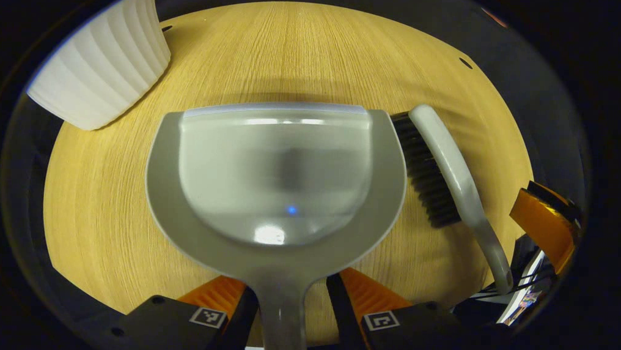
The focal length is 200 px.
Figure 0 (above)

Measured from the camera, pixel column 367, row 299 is 7.6 cm away.
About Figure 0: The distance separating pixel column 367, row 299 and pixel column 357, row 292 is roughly 0.8 cm.
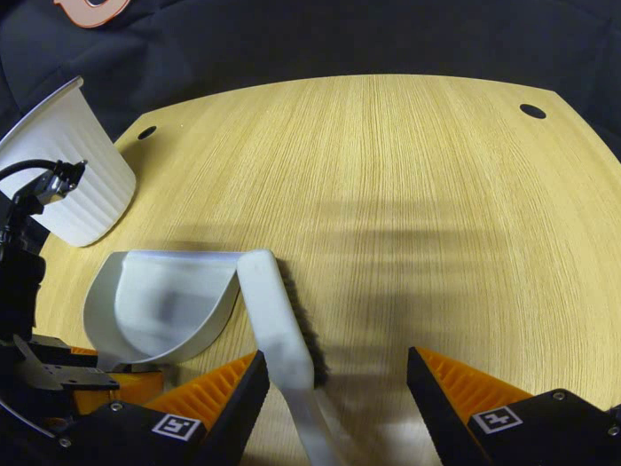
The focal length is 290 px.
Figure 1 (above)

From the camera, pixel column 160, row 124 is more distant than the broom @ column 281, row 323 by 27.6 cm.
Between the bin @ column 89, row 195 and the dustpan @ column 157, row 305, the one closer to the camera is the dustpan.
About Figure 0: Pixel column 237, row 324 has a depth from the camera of 5.7 cm.
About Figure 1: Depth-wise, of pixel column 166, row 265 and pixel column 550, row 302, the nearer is pixel column 550, row 302.
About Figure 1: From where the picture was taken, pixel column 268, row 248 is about 23.4 cm away.
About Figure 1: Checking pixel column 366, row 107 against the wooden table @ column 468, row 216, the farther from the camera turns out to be pixel column 366, row 107.
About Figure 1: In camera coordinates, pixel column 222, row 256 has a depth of 22.5 cm.
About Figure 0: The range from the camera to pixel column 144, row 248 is 11.4 cm.
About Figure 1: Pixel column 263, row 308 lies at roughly 17.1 cm from the camera.
